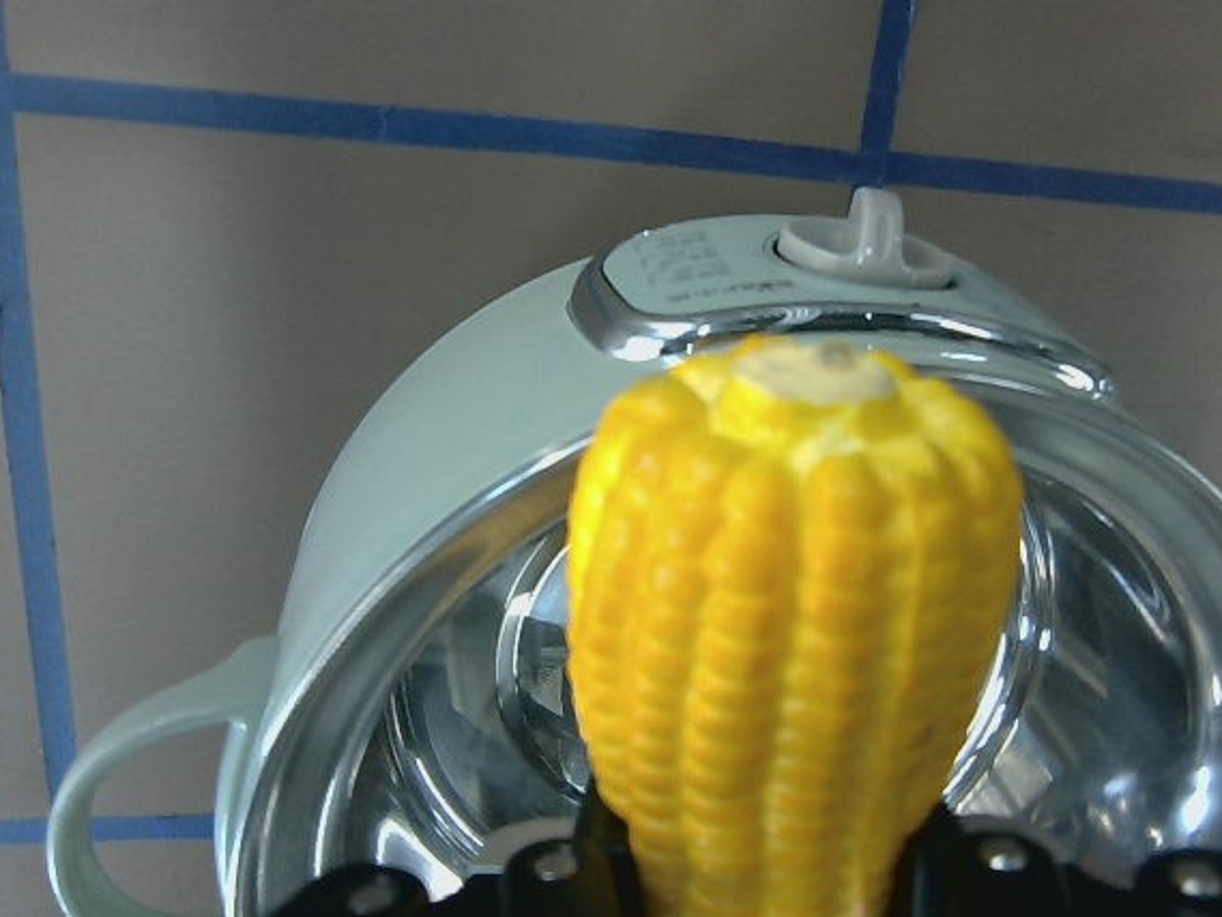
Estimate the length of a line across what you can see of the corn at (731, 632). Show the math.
Physical size ≈ 4.7 cm
Edges: (570, 632), (999, 632)
Size in the image = 999 - 570 = 429 px
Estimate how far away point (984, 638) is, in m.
0.11
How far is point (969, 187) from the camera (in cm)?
30.8
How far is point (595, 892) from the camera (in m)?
0.11
